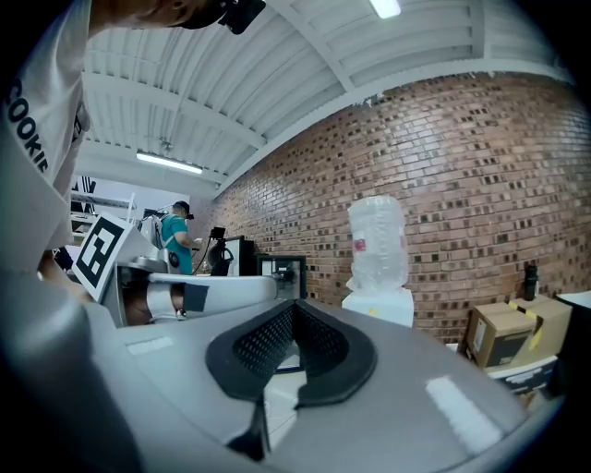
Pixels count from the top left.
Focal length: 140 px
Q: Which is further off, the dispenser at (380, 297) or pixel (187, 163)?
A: Pixel (187, 163).
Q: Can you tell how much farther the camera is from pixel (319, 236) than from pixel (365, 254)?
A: 588 millimeters.
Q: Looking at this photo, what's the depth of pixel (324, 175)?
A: 1161 millimeters.
